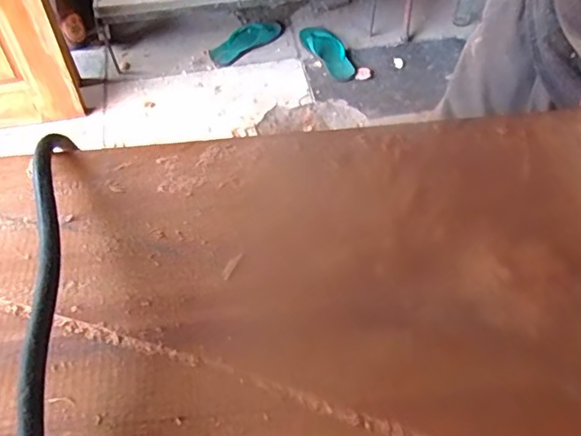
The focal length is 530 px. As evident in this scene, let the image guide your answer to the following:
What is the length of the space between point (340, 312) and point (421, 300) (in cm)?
3.3

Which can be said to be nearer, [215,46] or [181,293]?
[181,293]

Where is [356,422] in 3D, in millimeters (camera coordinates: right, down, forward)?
(23, 72, 189)

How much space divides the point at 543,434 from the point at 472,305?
0.166 ft

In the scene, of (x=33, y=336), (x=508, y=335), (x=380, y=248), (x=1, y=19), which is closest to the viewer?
(x=33, y=336)

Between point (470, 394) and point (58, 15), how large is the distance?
1.679 m

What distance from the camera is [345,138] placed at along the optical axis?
26.2 cm

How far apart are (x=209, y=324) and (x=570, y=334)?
139 millimetres

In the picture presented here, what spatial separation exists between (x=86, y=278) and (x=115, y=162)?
0.207ft

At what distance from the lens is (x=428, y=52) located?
1.651m

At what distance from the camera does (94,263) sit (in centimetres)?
22.4

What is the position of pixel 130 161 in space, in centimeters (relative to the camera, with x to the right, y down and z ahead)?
(-7.7, -2.7, 25.6)

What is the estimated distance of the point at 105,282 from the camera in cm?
21.9

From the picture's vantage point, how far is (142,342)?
205 mm

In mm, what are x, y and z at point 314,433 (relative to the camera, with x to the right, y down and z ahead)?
(8, 75, 187)

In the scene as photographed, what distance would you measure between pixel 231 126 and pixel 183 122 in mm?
137

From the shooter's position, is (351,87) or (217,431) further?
(351,87)

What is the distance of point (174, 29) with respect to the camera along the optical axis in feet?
5.543

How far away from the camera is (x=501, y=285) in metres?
0.216

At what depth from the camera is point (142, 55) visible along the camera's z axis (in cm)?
165.3

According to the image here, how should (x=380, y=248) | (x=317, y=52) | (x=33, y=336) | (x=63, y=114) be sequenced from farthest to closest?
(x=317, y=52) > (x=63, y=114) > (x=380, y=248) > (x=33, y=336)

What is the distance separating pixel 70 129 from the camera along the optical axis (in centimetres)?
147.8

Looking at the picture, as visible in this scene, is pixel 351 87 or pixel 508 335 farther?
pixel 351 87
